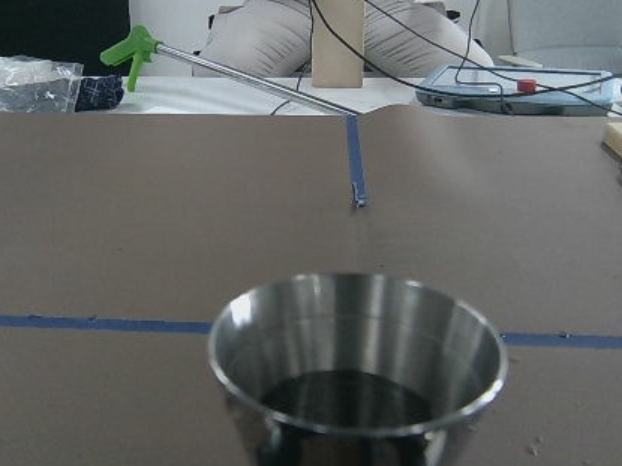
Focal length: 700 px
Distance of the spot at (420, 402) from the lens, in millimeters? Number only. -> 131
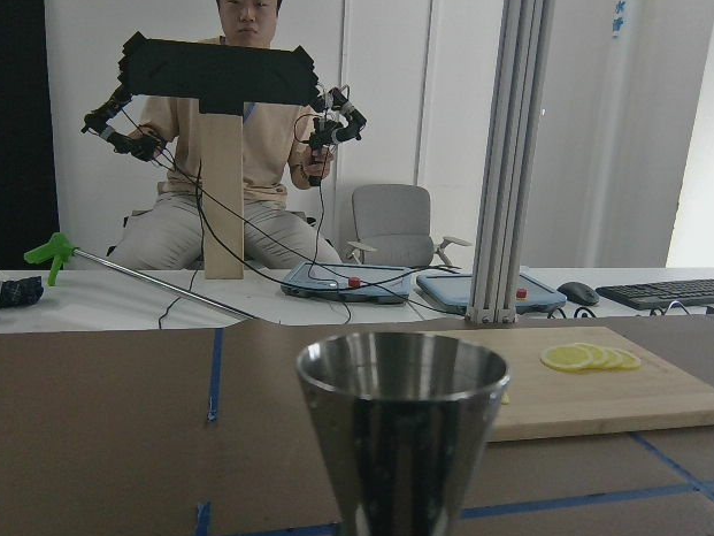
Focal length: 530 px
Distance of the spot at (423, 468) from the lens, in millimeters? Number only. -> 205
